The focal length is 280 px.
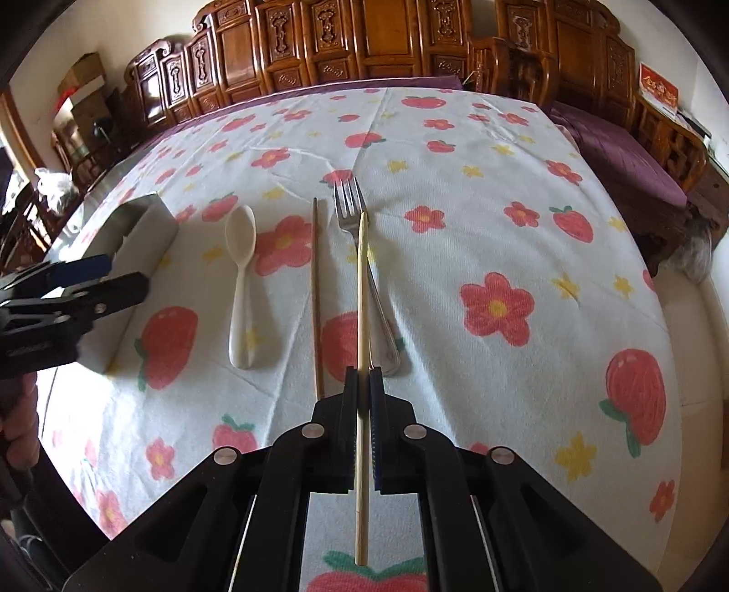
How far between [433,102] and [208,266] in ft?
1.490

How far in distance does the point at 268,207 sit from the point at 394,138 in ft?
0.619

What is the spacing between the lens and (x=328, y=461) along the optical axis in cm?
7.0

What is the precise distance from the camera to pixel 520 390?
0.147m

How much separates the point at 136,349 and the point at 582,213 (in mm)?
468

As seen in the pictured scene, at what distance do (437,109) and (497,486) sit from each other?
0.497 meters

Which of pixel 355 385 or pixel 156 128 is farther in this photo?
pixel 156 128

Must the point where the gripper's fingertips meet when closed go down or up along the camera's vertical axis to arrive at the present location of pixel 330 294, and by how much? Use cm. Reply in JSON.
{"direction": "up", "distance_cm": 4.5}

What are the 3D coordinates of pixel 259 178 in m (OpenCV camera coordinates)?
(-0.127, -0.160, 0.305)

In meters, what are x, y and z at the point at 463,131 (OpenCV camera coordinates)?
(0.141, -0.246, 0.318)

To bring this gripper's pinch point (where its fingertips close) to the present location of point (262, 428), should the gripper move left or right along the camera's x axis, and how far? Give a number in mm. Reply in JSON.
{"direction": "left", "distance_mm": 64}

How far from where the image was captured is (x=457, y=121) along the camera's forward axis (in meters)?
0.338

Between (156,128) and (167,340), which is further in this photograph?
(156,128)

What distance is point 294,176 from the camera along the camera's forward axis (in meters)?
0.294

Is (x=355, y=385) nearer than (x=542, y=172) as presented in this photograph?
Yes

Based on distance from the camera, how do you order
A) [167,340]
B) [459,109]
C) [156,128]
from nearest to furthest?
[167,340], [459,109], [156,128]

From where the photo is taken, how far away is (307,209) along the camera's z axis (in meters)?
0.256

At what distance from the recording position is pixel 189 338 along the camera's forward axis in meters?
0.197

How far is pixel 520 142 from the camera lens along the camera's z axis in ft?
0.976

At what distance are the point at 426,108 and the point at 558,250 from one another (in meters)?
0.342

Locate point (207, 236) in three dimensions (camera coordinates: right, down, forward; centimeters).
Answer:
(-16.7, -7.6, 26.1)

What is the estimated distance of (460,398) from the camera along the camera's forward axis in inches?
5.97

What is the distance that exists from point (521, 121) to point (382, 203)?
1.136ft

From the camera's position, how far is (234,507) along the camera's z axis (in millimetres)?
52

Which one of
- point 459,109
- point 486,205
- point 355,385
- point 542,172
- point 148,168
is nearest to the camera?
point 355,385

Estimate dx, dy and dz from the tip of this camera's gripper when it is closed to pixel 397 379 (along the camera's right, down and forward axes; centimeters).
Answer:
(2.0, 0.6, 3.4)

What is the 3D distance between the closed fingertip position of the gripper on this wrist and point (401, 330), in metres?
0.059
